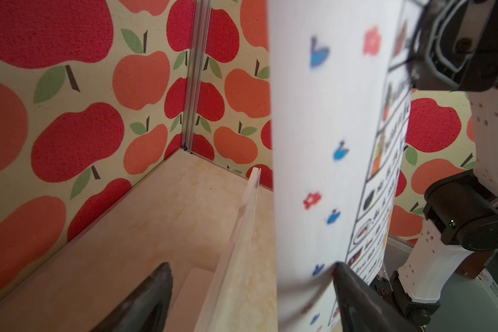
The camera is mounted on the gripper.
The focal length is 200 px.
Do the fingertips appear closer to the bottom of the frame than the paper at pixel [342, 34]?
yes
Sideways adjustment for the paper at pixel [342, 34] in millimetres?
right: 19 millimeters
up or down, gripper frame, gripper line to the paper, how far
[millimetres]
up: 92 millimeters
